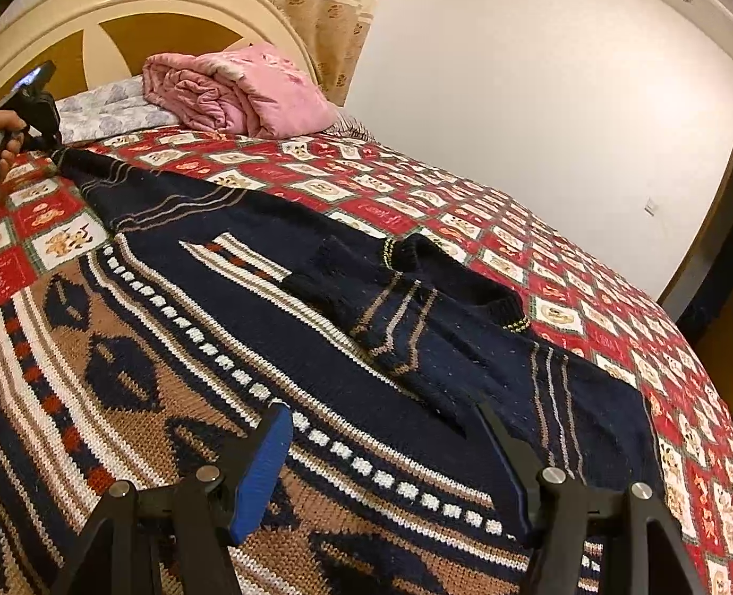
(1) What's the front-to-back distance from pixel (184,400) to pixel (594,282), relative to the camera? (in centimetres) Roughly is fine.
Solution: 53 cm
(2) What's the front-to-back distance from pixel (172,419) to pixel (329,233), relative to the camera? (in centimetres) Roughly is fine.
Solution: 22 cm
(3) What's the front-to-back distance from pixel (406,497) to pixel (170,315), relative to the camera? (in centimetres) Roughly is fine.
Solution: 3 cm
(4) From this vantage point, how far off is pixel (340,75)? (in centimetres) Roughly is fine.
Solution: 143 cm
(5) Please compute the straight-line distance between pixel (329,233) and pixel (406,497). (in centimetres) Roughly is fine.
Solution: 26 cm
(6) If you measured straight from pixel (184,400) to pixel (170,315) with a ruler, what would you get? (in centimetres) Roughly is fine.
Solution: 6 cm
